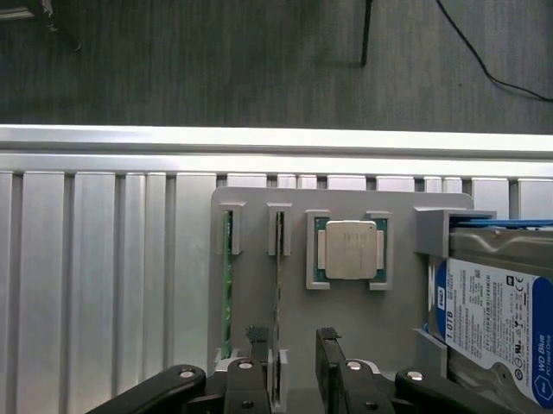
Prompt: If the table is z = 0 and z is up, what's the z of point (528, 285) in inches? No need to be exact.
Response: 4 in

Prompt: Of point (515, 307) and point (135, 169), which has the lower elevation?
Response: point (135, 169)

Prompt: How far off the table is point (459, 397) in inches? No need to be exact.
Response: 7 in

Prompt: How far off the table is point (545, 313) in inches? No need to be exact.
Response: 5 in

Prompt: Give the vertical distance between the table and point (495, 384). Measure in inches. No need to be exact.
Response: 4 in

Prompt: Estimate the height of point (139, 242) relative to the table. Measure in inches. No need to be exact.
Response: 0 in

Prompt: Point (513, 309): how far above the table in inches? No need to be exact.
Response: 4 in

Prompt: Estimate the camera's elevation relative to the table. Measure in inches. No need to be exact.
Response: 11 in

